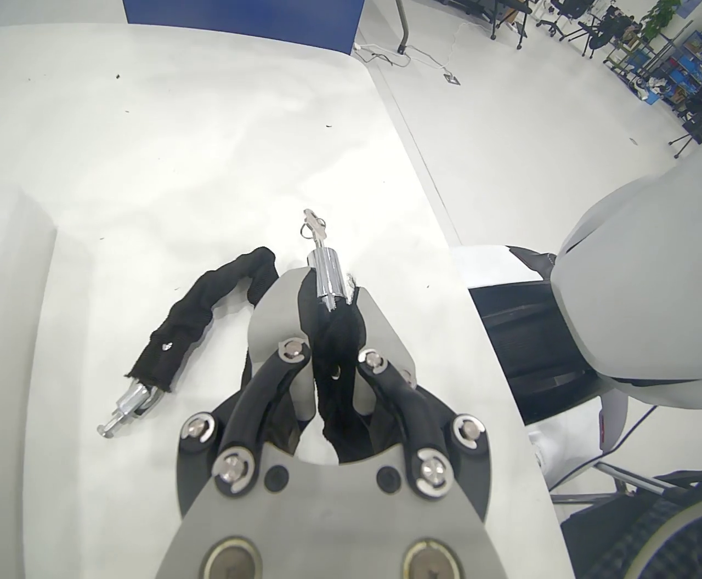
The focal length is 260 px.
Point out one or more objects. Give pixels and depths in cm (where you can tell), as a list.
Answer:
- chrome pin [126, 406]: 15.3 cm
- chrome cylinder [329, 273]: 12.9 cm
- lock [204, 313]: 18.7 cm
- key [314, 224]

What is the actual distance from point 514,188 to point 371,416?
6.490ft

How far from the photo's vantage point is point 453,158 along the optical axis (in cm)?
154.0

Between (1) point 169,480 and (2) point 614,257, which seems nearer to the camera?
(1) point 169,480

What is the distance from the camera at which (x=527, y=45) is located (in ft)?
10.578

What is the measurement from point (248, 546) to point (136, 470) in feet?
0.502

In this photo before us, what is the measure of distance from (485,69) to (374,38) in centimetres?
117.3

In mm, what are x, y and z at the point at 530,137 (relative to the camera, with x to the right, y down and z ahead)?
(1524, -1222, 1948)

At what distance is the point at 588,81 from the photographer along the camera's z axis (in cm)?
332.0

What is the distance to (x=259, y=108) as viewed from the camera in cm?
32.6

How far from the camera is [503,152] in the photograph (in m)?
1.730

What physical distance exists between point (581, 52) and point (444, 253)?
6.979m

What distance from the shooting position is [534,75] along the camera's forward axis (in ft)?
8.769

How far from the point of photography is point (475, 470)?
0.207 ft

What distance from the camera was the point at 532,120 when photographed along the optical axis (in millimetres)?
2105

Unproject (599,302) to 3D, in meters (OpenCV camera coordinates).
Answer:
(0.266, 0.009, 0.249)

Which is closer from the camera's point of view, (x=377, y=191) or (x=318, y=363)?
(x=318, y=363)

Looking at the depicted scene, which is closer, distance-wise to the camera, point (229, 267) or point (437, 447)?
point (437, 447)
